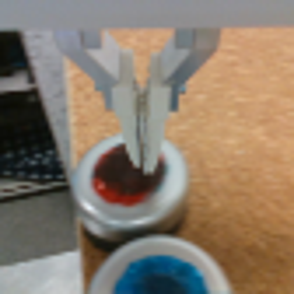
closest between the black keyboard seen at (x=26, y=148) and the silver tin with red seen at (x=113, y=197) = the silver tin with red
